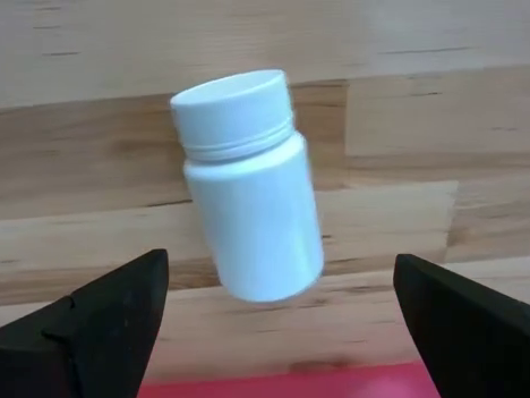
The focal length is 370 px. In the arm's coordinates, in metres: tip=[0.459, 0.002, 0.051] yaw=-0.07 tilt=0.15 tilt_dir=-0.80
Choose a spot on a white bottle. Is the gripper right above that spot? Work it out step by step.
White bottle: pixel (248, 183)
Spot straight below the gripper: (281, 255)
Gap right in the image: about -0.011 m
Gap up in the image: about 0.025 m
Image right, in the arm's axes = (cos(yaw), sin(yaw)) = (cos(-0.07), sin(-0.07)) = (0.998, -0.070)
Image up, in the arm's axes = (-sin(yaw), cos(yaw)) = (0.070, 0.998)
Move = gap right * image right + gap up * image up = -0.011 * (0.998, -0.070) + 0.025 * (0.070, 0.998) = (-0.009, 0.026) m
Goal = tip + move = (0.459, 0.002) + (-0.009, 0.026) = (0.450, 0.028) m
Length of the move = sqrt((-0.009)^2 + 0.026^2) = 0.028 m
Lined up (within 0.02 m)? 0.028 >= 0.02, so no
